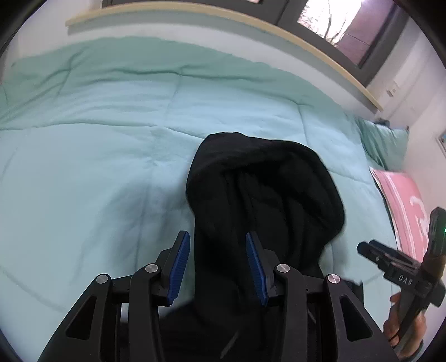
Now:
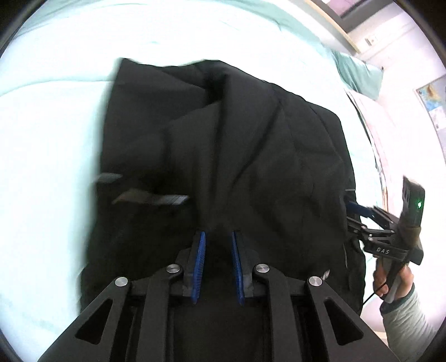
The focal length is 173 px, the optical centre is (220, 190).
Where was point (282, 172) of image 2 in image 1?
out of view
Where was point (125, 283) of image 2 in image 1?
on the gripper
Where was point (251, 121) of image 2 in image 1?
out of view
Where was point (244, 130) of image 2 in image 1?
out of view
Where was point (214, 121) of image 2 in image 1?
out of view
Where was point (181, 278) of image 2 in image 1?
on the gripper
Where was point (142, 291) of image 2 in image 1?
on the gripper
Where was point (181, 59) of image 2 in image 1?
hidden
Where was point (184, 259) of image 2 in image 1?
on the gripper
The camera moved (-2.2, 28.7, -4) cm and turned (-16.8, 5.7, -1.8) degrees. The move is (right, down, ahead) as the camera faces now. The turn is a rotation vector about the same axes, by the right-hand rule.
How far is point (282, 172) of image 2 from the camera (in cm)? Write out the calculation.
Same point in image 1: out of view, so can't triangulate
Depth ≈ 16.6 cm
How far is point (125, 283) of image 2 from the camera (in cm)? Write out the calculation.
Same point in image 1: it moves with the camera, so can't triangulate
Depth ≈ 6.1 cm
